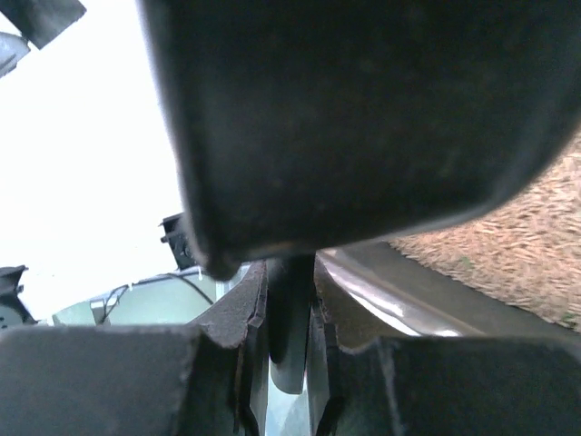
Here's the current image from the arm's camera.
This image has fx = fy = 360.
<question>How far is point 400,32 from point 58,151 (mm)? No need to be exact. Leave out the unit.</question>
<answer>822</answer>
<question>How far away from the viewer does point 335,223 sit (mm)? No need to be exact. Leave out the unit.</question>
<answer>67</answer>
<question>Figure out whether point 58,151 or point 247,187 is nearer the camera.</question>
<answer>point 247,187</answer>
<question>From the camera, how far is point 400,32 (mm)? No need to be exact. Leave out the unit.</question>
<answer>48</answer>
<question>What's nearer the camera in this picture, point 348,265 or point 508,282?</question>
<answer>point 508,282</answer>
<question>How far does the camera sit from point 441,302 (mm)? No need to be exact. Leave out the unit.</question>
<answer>182</answer>
